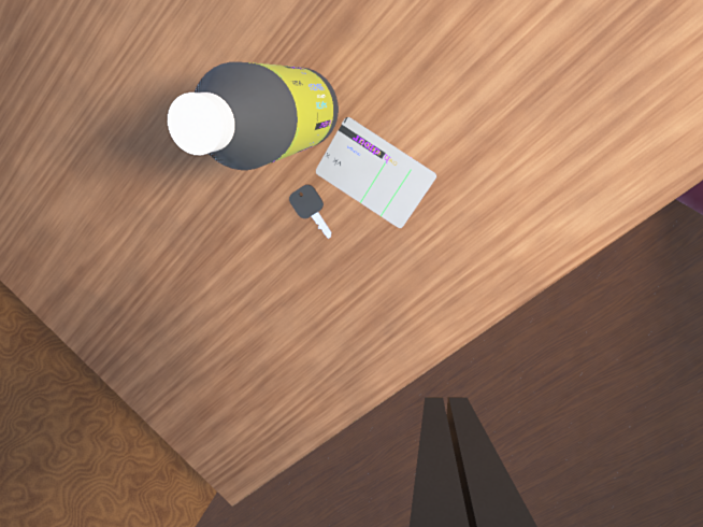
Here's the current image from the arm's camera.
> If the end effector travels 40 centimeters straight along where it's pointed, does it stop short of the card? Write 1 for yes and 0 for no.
0
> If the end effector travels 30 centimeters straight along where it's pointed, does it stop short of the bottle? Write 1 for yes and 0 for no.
0
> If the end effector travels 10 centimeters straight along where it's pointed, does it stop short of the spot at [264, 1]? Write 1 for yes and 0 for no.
1
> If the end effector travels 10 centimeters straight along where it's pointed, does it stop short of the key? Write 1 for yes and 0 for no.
1
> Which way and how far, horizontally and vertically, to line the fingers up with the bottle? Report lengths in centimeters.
Left 8.6 centimeters, then up 5.1 centimeters
